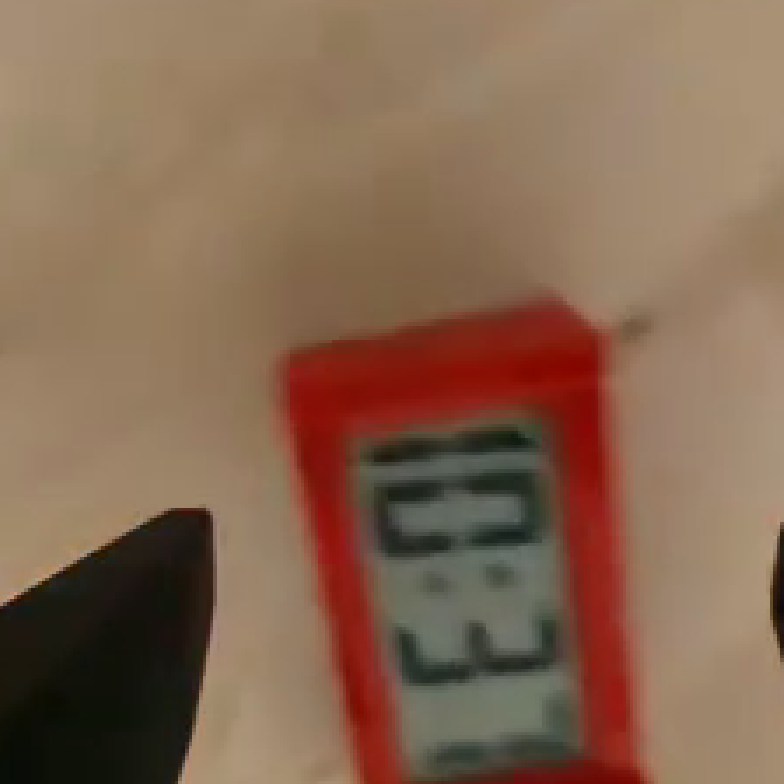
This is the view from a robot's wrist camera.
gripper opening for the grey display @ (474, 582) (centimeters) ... 2.2
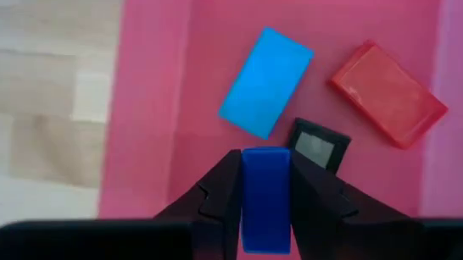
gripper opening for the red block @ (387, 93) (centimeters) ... 3.4
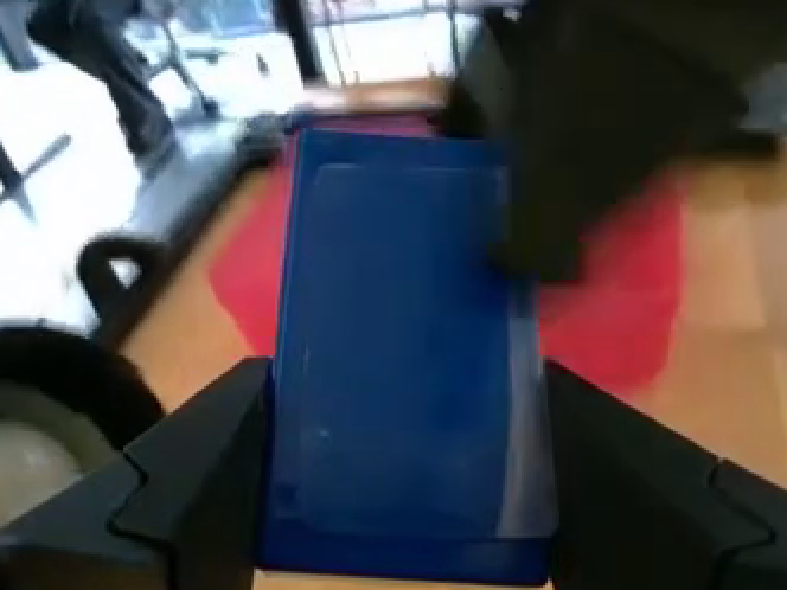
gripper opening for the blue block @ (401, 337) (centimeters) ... 3.4
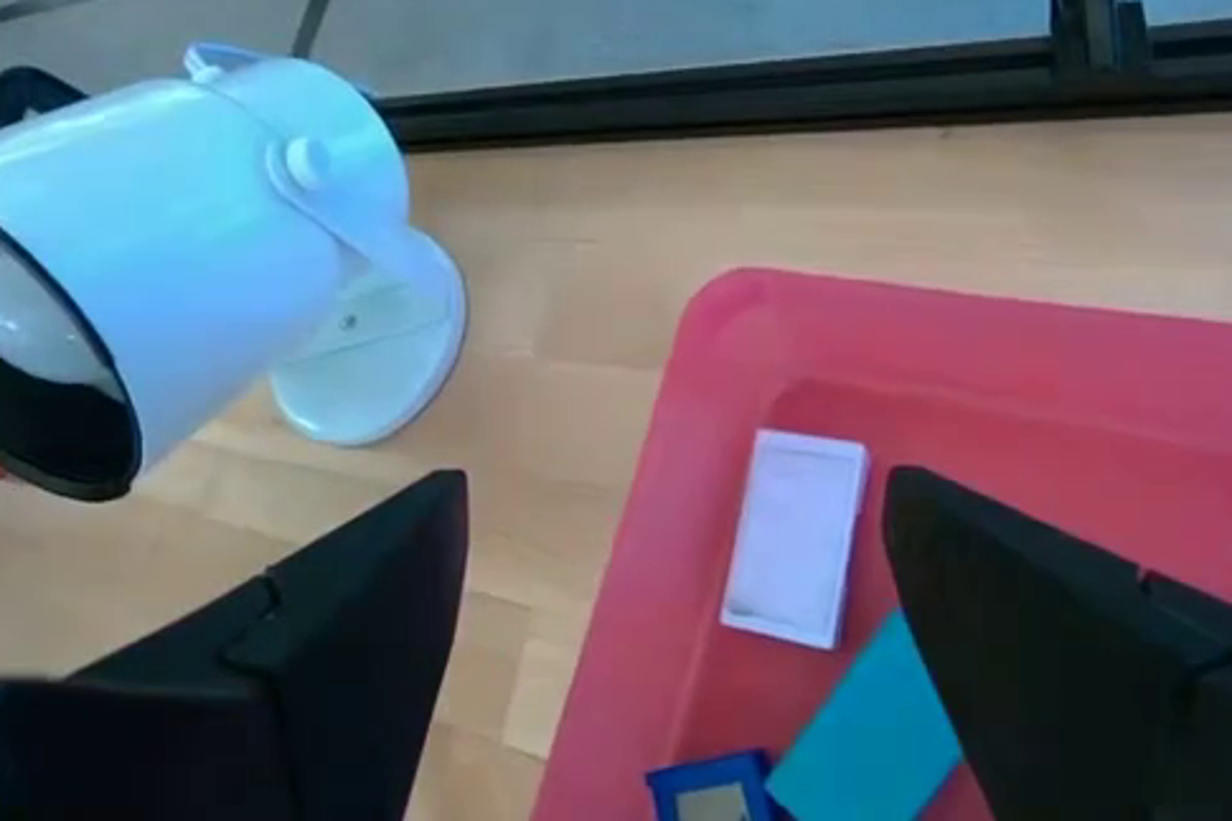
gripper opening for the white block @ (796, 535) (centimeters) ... 3.4
